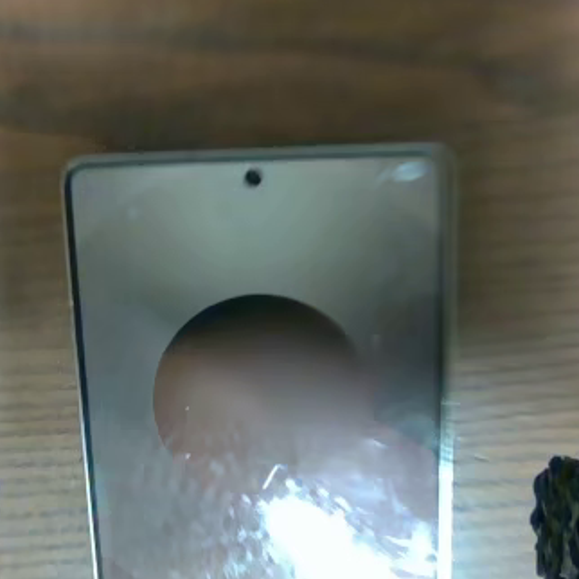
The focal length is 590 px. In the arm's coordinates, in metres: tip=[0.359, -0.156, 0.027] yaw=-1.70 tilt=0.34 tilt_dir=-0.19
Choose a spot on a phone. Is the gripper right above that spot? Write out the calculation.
Phone: at (259, 356)
Going straight down, the gripper lands at: (255, 438)
Offset right in the picture ≈ 0.001 m
Offset up in the picture ≈ 0.017 m
Picture right, in the arm's axes = (cos(yaw), sin(yaw)) = (cos(-1.70), sin(-1.70)) = (-0.129, -0.992)
Picture up, in the arm's axes = (-sin(yaw), cos(yaw)) = (0.992, -0.129)
Move = offset right × picture right + offset up × picture up = 0.001 × (-0.129, -0.992) + 0.017 × (0.992, -0.129) = (0.017, -0.003) m
Target = tip + move = (0.359, -0.156) + (0.017, -0.003) = (0.376, -0.159) m
Distance to move = √(0.017² + (-0.003)²) = 0.017 m
Lined up (within 0.02 m)? 0.017 < 0.02, so yes
